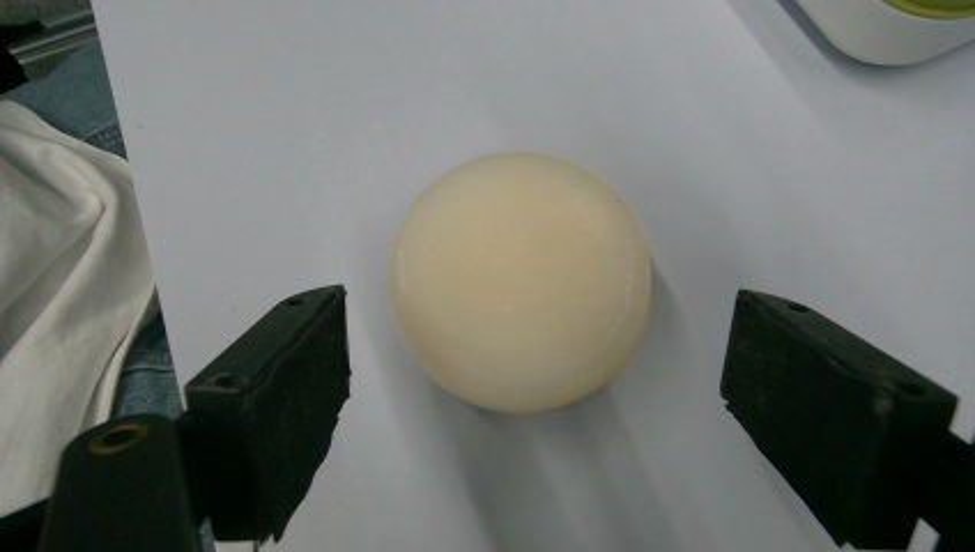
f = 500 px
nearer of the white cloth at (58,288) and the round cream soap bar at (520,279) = round cream soap bar
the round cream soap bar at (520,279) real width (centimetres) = 6.1
